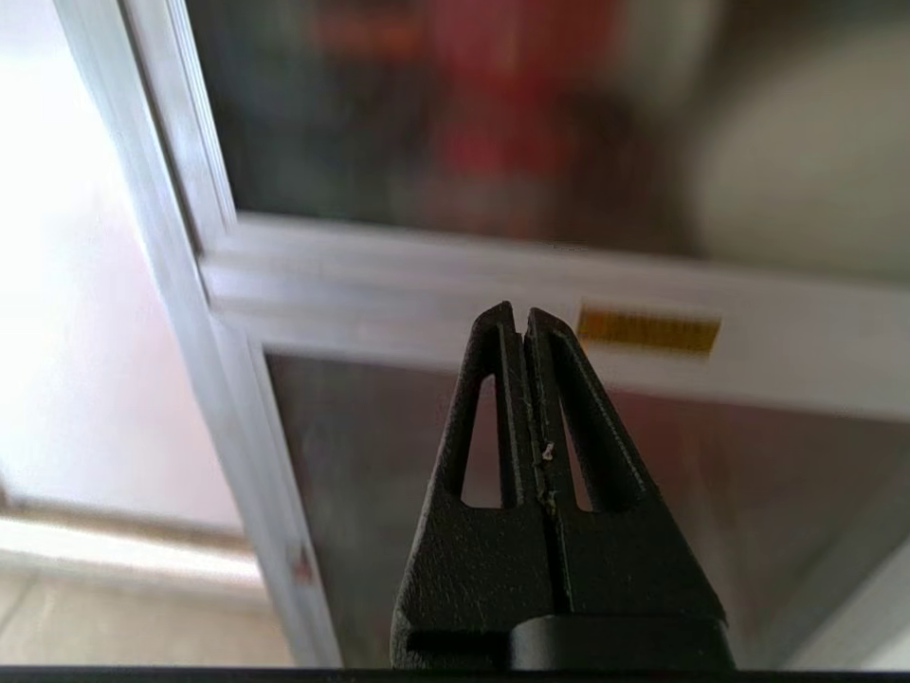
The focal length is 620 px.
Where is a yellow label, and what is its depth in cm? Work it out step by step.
Location: (648, 330)
Edges: (577, 324), (716, 338)
Apparent span = √((716 - 577)² + (338 - 324)²) = 140 px
Real span ≈ 9.1 cm
Depth = focal length × real span / apparent span = 620 × 9.1 / 140 = 40.3 cm
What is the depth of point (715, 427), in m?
0.456
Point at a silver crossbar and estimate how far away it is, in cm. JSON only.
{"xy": [429, 285], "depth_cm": 40.7}
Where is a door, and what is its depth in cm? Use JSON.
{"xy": [448, 113], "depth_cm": 33.7}
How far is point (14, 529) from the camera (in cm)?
112.4
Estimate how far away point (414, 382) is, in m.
0.468
